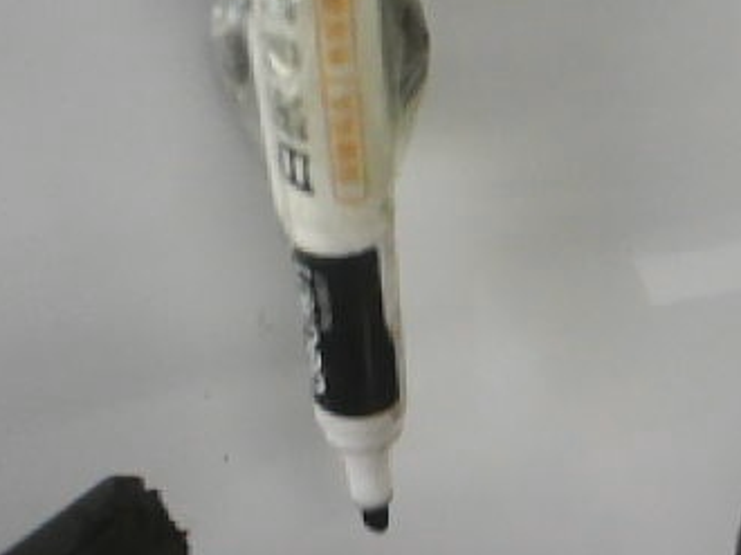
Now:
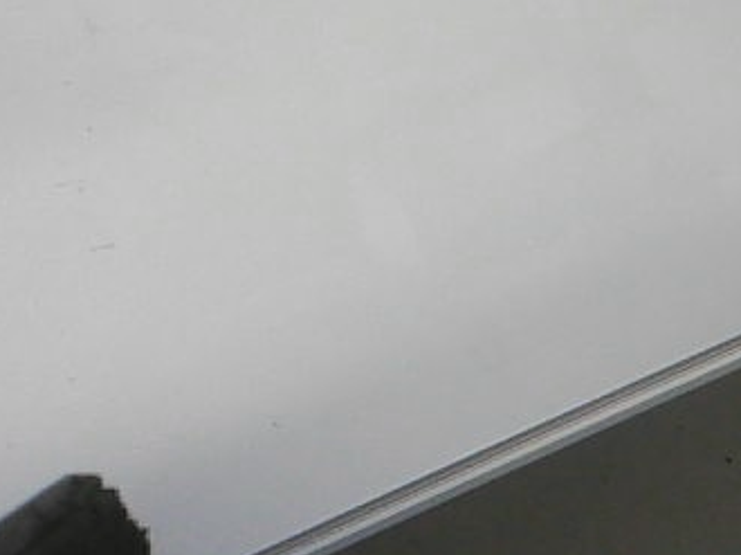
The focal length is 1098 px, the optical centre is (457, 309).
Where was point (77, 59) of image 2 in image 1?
[244, 361]
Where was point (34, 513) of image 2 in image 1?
on the gripper
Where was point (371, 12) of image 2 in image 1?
[698, 351]
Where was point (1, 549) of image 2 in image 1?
on the gripper
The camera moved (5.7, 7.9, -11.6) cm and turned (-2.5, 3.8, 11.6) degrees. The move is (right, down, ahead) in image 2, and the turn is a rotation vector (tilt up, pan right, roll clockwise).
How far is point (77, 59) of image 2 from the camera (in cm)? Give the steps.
In image 1: (244, 361)
Lens distortion: small
Without the rotation = (244, 361) rotated by (2.5, -3.8, -11.6) degrees = (179, 363)
Disparity in y = 363 - 59 = 304 px
Pixels from centre = 363 - 309 = 54 px
Depth = (focal length * move down - pixels from centre * move ahead) / disparity = (1098 * 7.9 - 54 * (-11.6)) / 304 = (8674.2 - (-626.4)) / 304 = 9300.6 / 304 = 30.6 cm
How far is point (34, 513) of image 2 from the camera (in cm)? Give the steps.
In image 1: it moves with the camera, so can't triangulate
Depth: about 10.2 cm
